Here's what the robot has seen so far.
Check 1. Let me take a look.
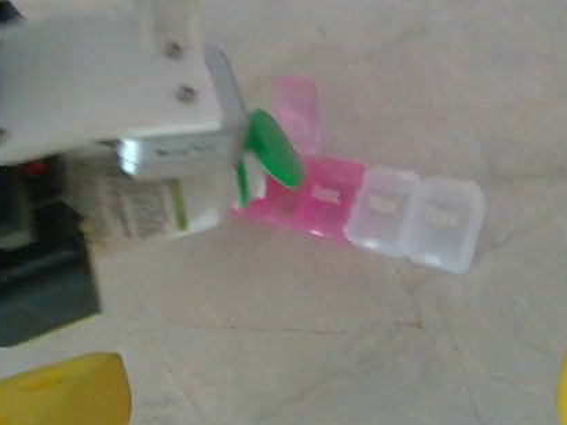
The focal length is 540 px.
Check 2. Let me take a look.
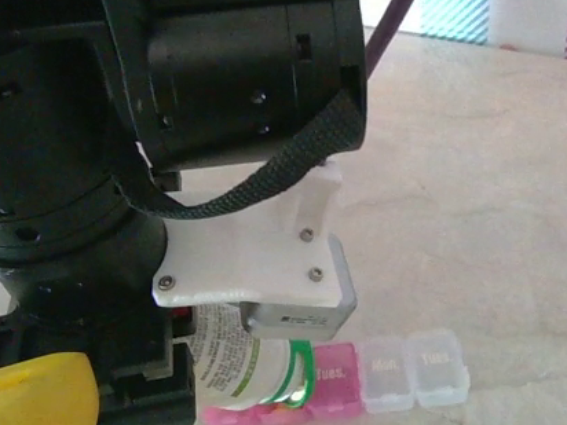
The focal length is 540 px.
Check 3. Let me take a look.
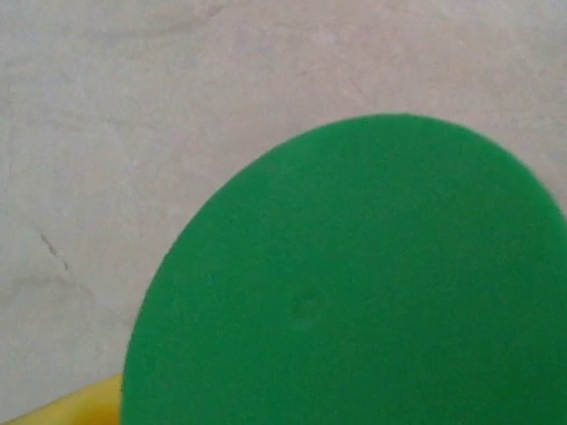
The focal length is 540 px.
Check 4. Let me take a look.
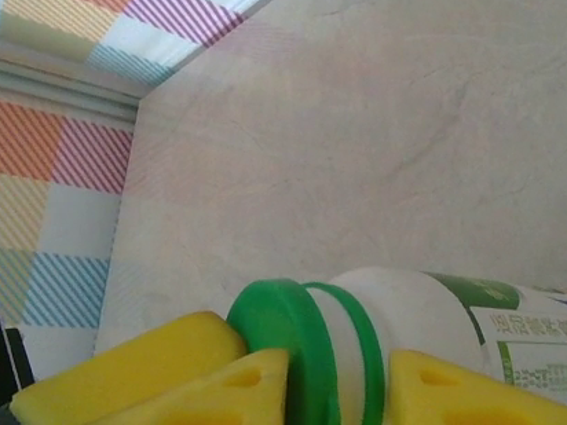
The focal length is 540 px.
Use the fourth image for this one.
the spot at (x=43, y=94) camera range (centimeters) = 68.8
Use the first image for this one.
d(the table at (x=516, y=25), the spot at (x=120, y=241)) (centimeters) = 23.5
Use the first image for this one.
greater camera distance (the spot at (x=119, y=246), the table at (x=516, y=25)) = table at (x=516, y=25)
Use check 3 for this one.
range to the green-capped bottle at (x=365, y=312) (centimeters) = 5.0
